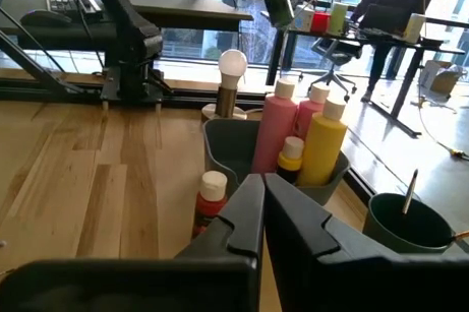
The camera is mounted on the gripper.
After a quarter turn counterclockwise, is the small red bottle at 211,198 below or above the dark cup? below
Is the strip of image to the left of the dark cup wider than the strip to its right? yes
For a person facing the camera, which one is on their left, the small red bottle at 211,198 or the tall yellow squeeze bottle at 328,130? the tall yellow squeeze bottle
